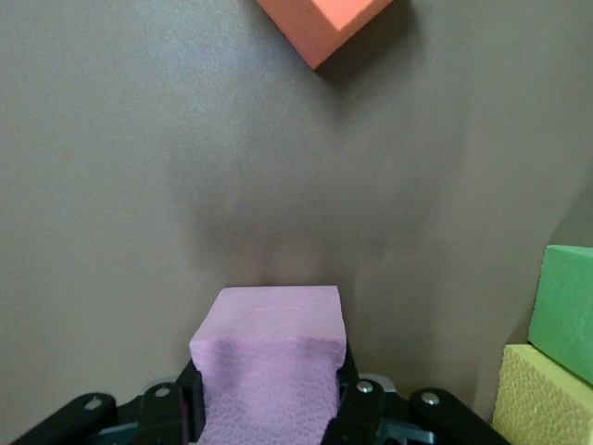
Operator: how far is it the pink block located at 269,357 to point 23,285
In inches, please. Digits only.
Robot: 5.6
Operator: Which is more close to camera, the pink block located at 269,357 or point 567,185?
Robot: pink block located at 269,357
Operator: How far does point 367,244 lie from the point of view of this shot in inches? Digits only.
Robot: 7.5
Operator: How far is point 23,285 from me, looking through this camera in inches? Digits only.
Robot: 7.1
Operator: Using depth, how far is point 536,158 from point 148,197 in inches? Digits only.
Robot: 8.0
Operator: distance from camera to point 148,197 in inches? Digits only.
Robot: 7.0
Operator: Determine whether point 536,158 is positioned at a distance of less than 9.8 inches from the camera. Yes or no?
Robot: Yes.
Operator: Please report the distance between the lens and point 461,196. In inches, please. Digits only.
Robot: 7.5
